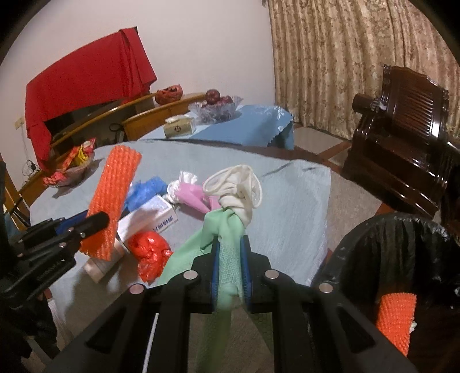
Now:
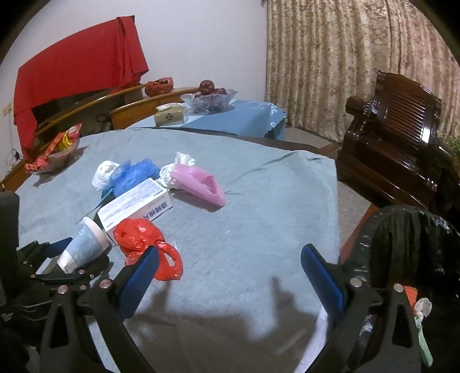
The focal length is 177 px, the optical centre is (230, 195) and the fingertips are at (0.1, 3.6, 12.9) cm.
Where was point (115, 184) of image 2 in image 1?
[128, 201]
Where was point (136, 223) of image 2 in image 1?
[147, 235]
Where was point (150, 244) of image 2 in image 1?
[158, 253]
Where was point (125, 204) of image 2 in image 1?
[137, 218]
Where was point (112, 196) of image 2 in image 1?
[126, 212]
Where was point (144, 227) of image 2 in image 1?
[152, 238]
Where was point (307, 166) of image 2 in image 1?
[301, 177]
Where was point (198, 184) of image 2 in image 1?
[198, 201]
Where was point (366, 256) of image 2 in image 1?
[341, 268]
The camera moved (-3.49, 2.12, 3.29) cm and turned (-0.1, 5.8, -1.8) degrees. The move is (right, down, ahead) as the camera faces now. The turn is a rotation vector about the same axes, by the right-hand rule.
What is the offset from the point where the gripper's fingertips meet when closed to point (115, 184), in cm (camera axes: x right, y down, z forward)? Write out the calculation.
Match in image 1: (128, 201)
Lens distortion: too large to triangulate
Depth ~ 23.3 cm
Right of the camera ~ -18.0 cm
Down from the camera ~ -1.7 cm
Offset = (right, down, depth) - fingertips = (-18.0, -1.7, 23.3) - (0.1, 3.6, 12.9) = (-18.1, -5.3, 10.4) cm
Between the fingers? no
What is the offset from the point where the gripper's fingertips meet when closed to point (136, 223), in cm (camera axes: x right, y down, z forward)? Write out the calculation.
Match in image 1: (147, 235)
Lens distortion: too large to triangulate
Depth ~ 17.8 cm
Right of the camera ~ -10.5 cm
Down from the camera ~ 3.1 cm
Offset = (right, down, depth) - fingertips = (-10.5, 3.1, 17.8) - (0.1, 3.6, 12.9) = (-10.6, -0.5, 4.9) cm
Between the fingers? no
